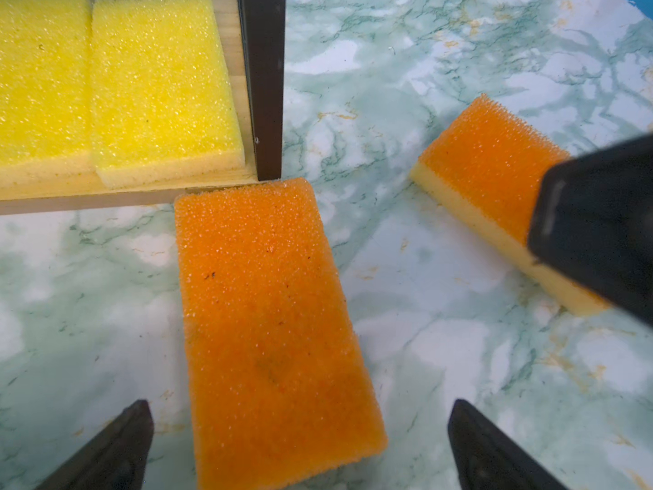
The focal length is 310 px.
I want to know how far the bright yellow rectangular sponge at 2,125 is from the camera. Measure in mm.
The bright yellow rectangular sponge at 2,125 sits about 138 mm away.
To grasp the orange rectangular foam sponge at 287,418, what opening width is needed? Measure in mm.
About 67 mm, judging by the image.
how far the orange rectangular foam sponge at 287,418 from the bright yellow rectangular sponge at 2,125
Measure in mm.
Close to 172 mm.
